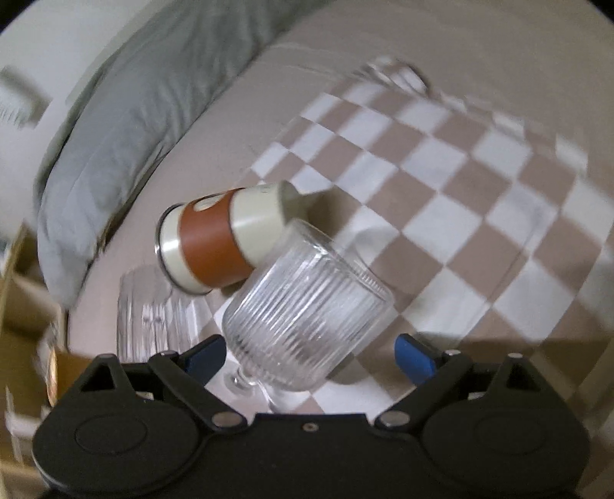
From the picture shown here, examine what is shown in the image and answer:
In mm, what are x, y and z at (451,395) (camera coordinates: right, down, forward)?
(38, 35, 67)

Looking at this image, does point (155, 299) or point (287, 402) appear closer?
point (287, 402)

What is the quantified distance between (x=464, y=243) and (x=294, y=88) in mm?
447

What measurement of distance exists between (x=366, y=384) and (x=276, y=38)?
33.58 inches

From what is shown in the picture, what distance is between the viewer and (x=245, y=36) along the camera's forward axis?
585mm

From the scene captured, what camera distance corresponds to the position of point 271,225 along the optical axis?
6.68 inches

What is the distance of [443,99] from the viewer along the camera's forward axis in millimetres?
191

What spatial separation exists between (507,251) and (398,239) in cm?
6.9

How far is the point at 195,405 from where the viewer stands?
0.193 ft

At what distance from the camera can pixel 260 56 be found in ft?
2.016

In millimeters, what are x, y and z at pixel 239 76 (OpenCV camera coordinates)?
(-198, -509, 623)

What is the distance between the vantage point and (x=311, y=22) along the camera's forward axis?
55.5 centimetres

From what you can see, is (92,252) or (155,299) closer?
(155,299)

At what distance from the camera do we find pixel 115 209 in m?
0.651

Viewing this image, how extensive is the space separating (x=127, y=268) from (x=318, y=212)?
0.527 m

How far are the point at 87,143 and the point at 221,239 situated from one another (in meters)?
0.815

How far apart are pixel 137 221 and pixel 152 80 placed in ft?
1.325

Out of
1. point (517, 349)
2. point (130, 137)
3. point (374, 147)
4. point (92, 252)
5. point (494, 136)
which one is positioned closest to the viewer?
point (517, 349)

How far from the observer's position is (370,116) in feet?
0.720

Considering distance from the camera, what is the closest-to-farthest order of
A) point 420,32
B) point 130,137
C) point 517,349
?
point 517,349
point 420,32
point 130,137

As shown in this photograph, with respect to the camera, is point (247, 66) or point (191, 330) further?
point (247, 66)

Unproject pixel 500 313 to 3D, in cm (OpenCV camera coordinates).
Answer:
(9.9, 2.4, 12.7)

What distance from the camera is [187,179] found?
529 mm
